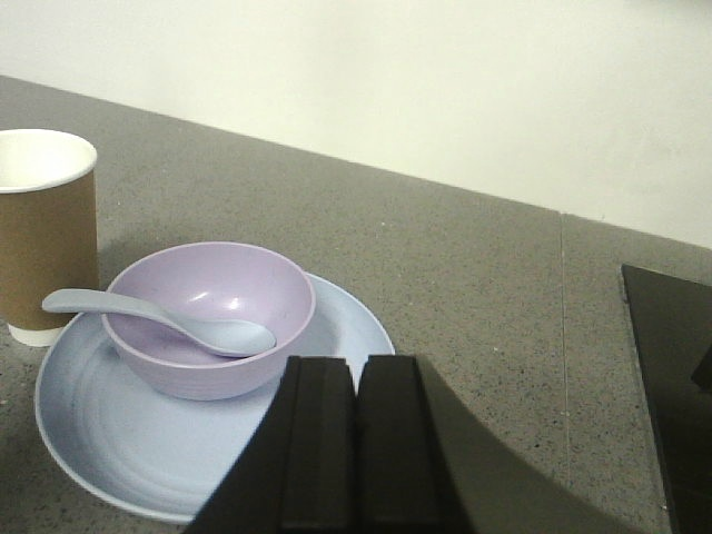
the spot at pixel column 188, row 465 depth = 31.8 cm.
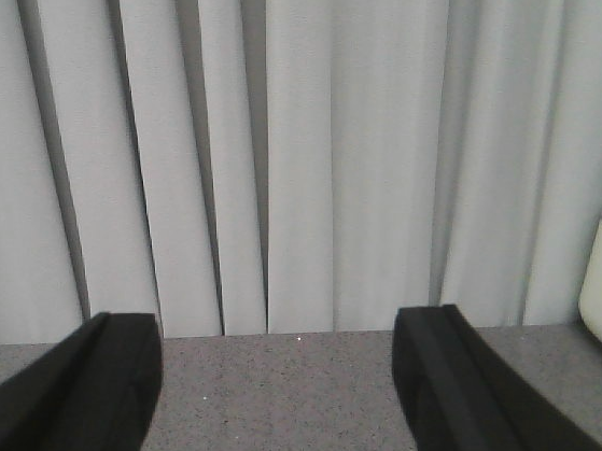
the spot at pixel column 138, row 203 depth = 64.0 cm.
